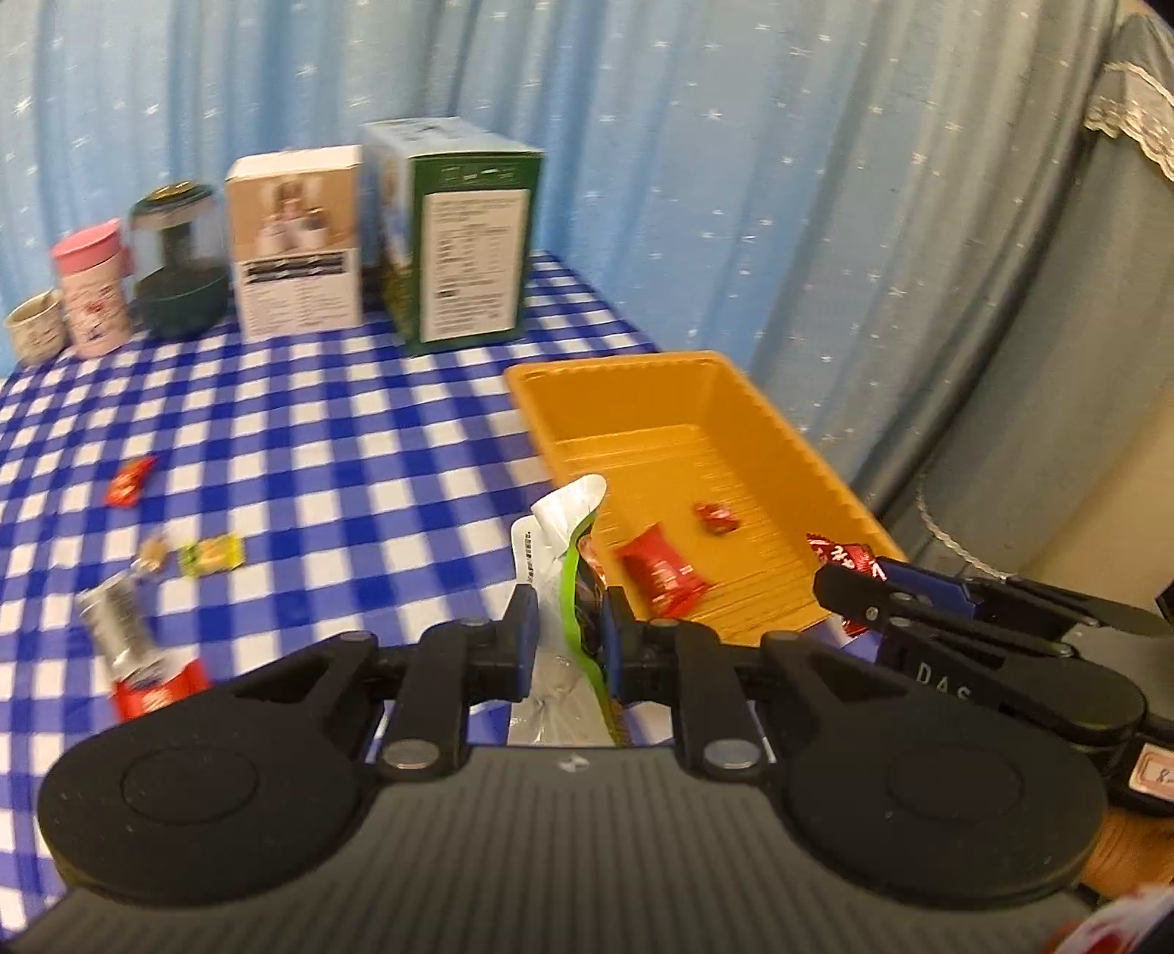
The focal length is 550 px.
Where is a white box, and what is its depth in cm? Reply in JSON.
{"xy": [298, 246], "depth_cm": 46.3}
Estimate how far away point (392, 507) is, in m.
0.379
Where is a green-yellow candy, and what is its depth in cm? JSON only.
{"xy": [213, 555], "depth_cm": 30.8}
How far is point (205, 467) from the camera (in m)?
0.367
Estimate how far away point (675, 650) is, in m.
0.095
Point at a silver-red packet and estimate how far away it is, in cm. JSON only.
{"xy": [136, 657], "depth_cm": 23.2}
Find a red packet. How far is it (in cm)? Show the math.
Pixel: (665, 577)
Opposite edges: (630, 542), (691, 610)
Span in the image = √((691 − 630)² + (610 − 542)²) = 91 px
Physical span ≈ 6.1 cm
Depth = focal length × physical span ÷ span in the image = 550 × 6.1 ÷ 91 = 36.9 cm
